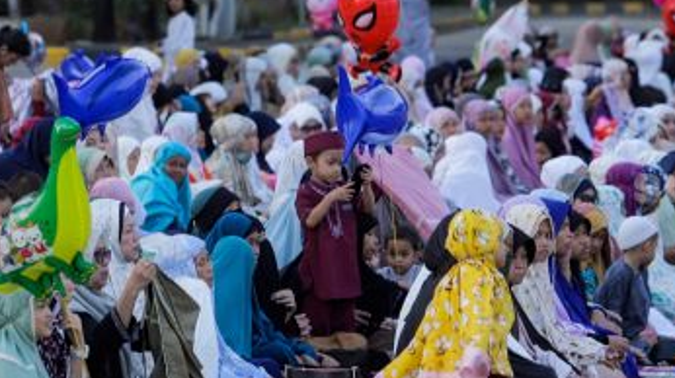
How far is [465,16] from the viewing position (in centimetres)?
7760

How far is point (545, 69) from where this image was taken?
4117 centimetres

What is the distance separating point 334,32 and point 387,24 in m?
23.4

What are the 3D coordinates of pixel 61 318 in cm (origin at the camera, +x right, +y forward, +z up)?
(-94, 1767, -44)

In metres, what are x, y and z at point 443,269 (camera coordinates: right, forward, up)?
(0.36, 17.34, -0.27)

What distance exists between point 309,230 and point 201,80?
47.8 ft

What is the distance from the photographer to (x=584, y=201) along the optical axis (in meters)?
25.7

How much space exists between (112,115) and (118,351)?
13.0 feet

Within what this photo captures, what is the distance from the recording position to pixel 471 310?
54.3 ft

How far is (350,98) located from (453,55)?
38474 mm

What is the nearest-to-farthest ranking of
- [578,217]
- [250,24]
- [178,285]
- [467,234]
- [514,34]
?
[467,234]
[178,285]
[578,217]
[514,34]
[250,24]

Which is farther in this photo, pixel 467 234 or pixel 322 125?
pixel 322 125

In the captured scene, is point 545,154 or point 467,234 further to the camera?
point 545,154

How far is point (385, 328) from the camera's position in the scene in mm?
23607

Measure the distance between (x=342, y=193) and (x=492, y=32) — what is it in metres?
17.6

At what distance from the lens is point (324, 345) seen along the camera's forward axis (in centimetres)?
2302

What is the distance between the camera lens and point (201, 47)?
5749 cm

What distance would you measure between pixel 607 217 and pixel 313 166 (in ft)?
11.4

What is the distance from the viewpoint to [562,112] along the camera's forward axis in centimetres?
3736

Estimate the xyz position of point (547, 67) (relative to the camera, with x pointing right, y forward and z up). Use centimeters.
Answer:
(171, 4218, 99)

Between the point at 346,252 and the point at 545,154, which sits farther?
the point at 545,154

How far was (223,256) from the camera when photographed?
852 inches

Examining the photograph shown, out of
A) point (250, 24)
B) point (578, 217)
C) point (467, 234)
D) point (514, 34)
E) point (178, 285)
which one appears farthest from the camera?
point (250, 24)
